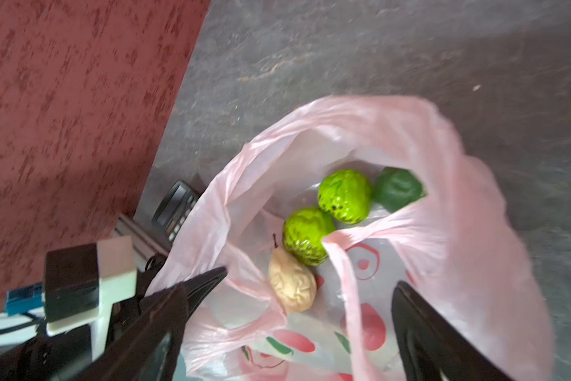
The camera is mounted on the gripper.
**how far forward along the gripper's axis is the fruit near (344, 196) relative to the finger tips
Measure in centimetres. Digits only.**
19.8

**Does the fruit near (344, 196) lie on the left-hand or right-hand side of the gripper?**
right

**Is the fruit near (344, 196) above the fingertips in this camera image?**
yes

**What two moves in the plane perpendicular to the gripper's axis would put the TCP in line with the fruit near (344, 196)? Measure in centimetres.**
right 7.9 / down 9.3

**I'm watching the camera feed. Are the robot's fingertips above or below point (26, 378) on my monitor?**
above

